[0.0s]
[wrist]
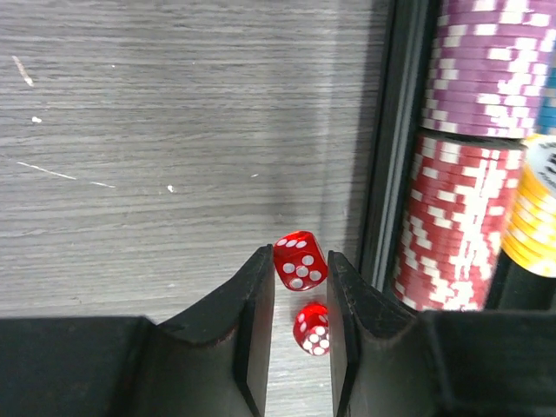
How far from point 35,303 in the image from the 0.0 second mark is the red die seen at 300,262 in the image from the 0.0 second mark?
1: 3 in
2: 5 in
2
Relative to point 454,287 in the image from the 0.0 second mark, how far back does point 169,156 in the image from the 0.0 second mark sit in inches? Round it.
1 in
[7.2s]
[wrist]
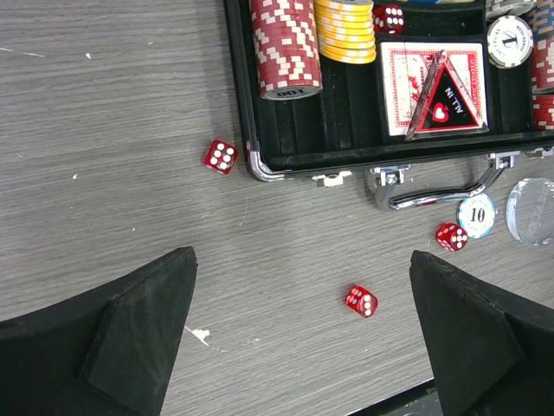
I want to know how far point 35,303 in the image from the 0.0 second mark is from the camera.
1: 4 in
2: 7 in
2
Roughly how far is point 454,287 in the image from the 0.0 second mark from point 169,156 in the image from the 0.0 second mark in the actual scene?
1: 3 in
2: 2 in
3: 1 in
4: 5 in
4
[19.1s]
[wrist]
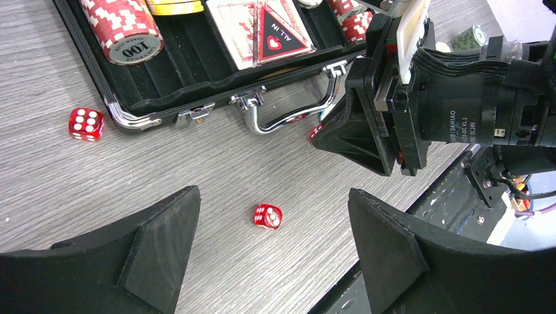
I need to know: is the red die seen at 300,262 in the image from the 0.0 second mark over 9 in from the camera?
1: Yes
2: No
2
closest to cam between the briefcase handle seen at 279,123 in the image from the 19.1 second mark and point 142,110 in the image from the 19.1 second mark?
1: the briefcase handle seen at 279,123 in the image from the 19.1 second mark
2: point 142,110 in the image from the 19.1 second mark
2
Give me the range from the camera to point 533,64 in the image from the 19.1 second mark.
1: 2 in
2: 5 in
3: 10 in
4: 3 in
2
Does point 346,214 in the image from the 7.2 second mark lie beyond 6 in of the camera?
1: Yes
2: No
1
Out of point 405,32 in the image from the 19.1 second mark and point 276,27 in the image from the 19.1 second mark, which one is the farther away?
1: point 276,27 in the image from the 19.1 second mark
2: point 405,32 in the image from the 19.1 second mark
1
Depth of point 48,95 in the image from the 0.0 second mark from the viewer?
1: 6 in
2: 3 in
1
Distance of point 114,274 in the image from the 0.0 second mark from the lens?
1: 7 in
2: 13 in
1
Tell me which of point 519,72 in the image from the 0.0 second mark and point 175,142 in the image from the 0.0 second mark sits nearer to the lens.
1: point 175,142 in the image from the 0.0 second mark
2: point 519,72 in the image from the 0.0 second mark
2
